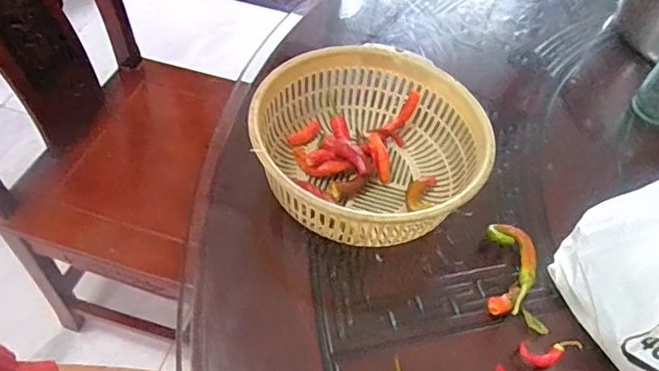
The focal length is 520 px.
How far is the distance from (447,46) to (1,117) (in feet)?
4.90

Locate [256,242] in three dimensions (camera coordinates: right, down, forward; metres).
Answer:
(-0.061, 0.047, 0.428)

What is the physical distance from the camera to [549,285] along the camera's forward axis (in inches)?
17.09

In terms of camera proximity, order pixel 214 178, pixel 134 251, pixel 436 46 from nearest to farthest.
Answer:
pixel 214 178 → pixel 436 46 → pixel 134 251

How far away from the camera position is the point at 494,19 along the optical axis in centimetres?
67.3

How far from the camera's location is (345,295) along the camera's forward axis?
0.41m

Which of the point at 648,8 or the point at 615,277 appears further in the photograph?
the point at 648,8

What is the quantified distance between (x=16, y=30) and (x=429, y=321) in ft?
2.42

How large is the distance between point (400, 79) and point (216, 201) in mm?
209

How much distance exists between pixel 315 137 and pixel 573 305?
26.2 cm

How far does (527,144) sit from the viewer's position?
0.54m

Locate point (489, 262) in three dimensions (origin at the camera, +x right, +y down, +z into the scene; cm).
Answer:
(13.6, 6.5, 44.4)

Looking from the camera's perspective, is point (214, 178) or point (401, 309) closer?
point (401, 309)

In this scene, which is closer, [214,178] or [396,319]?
[396,319]

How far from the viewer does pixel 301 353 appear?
37.5cm

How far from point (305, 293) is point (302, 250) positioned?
3.9 cm

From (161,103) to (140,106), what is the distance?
0.135 feet

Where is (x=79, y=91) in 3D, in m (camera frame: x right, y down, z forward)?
(-0.449, -0.169, 0.920)

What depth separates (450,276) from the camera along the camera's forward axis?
428mm

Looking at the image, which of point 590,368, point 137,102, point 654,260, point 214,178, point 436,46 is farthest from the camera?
point 137,102

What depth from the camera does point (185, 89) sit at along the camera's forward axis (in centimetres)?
104.6

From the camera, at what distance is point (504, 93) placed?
584mm

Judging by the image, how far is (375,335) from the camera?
39.1cm
